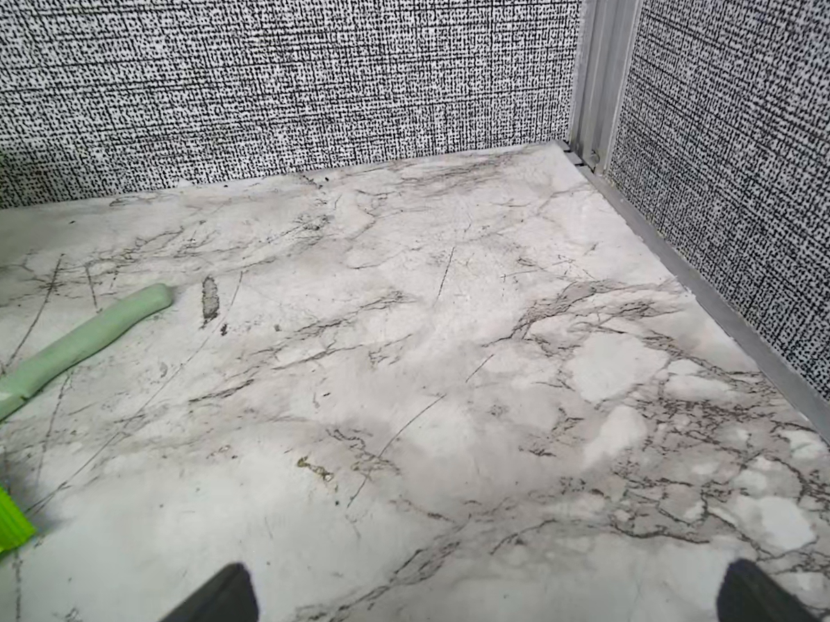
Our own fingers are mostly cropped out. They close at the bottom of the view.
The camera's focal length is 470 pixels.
Work out how far the pale green knife at 14,388 is from the camera's viewpoint. A rough figure will do.
23 cm.

Q: lateral offset of the pale green knife at 14,388 from the end effector's fingertips. A rough figure will do.
23 cm to the left, more or less.

